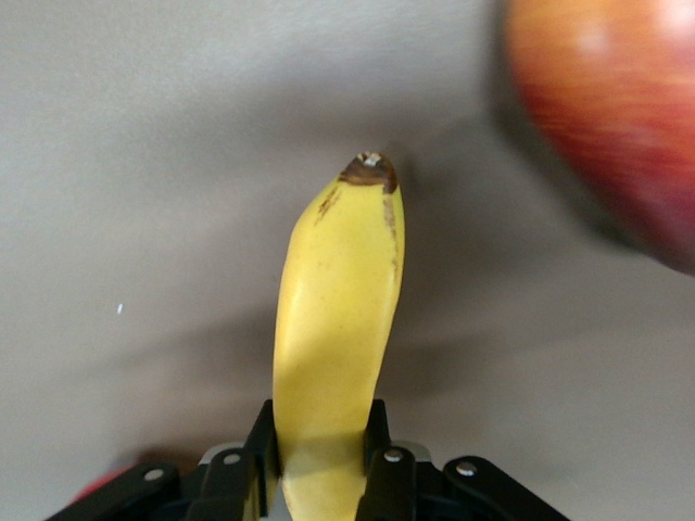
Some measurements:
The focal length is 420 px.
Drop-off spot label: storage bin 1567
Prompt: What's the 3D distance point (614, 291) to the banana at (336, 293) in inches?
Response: 4.9 in

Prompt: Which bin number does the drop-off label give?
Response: The label gives bin number 1567.

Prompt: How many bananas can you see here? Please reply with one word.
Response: One

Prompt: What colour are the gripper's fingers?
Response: Black

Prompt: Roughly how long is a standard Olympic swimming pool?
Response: 50 metres

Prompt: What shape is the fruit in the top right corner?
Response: It looks round, though only part of it is in view.

